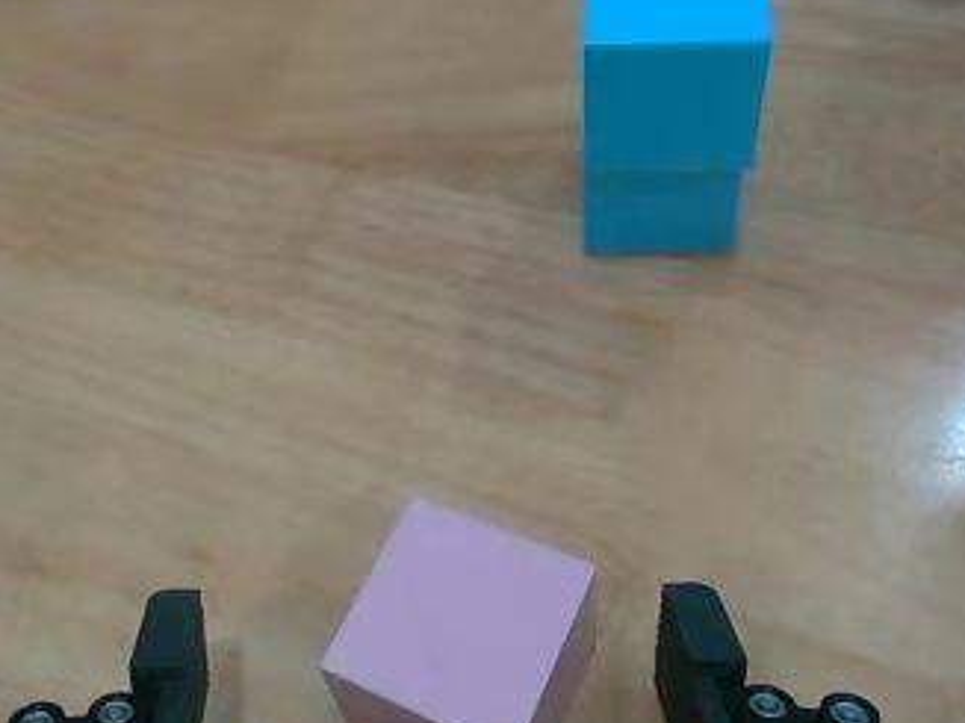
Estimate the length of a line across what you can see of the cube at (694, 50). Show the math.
True size: about 2.9 cm
Endpoints: (585, 50), (771, 50)
Size in pixels = 771 - 585 = 186 px
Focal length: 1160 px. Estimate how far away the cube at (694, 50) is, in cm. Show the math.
Depth = focal length * true size / size in pixels = 1160 * 2.9 / 186 = 18.1 cm
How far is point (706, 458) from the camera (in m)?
0.206
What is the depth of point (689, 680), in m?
0.156
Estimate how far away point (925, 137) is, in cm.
24.3
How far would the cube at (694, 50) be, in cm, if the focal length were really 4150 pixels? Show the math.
Depth = focal length * true size / size in pixels = 4150 * 2.9 / 186 = 64.7 cm
